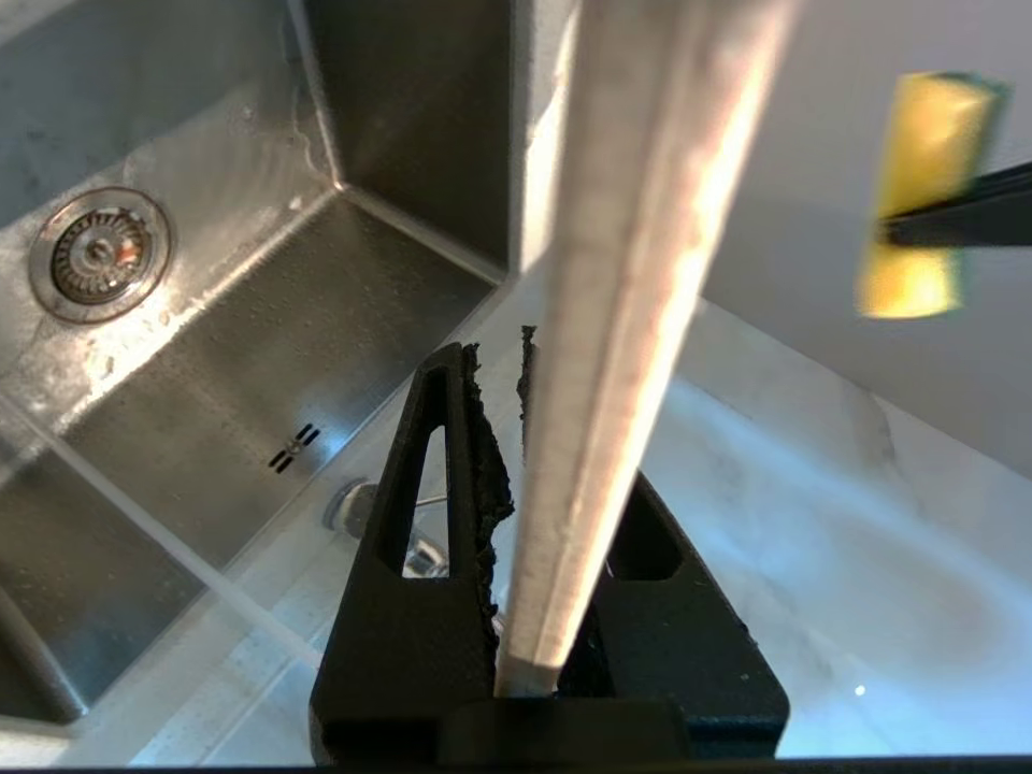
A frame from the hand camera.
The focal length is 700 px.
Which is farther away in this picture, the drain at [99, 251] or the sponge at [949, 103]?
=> The drain.
